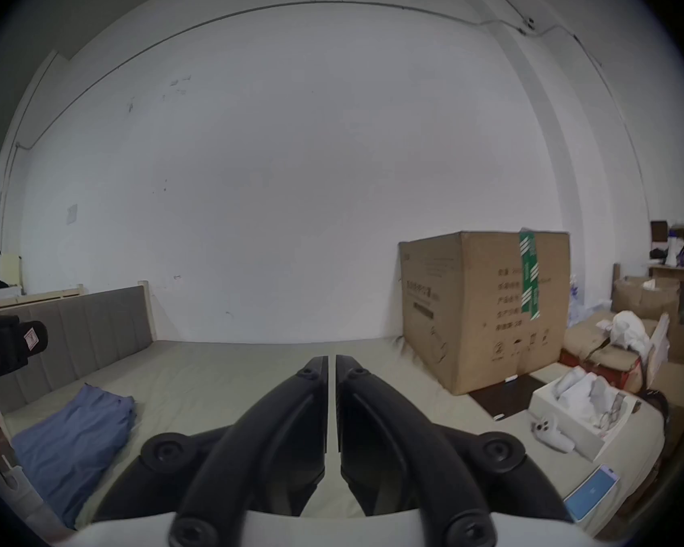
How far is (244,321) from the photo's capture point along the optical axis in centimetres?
114.0

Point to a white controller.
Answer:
(549, 429)

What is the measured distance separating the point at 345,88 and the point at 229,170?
0.842 metres

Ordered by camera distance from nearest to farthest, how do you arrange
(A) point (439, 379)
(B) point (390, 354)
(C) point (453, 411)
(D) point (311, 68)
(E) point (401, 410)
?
(E) point (401, 410)
(C) point (453, 411)
(A) point (439, 379)
(B) point (390, 354)
(D) point (311, 68)

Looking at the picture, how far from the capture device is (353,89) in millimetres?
1068

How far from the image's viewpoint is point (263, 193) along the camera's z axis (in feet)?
3.601

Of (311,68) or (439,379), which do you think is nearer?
(439,379)

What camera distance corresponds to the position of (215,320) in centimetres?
113.1

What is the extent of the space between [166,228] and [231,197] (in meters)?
0.465

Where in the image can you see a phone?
(591, 489)

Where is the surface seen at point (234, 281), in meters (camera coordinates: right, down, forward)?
(-0.569, 0.046, 1.123)

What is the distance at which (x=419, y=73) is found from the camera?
1066 millimetres

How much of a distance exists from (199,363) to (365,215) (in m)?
1.075

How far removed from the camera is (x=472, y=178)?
1.135 meters

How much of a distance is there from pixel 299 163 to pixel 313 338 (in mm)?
928

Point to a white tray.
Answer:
(578, 417)

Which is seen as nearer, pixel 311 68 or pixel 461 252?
pixel 461 252

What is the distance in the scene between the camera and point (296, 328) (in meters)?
1.156

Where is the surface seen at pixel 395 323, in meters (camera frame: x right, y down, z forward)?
(0.283, 0.268, 1.182)

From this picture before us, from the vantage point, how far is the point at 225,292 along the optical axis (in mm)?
1124
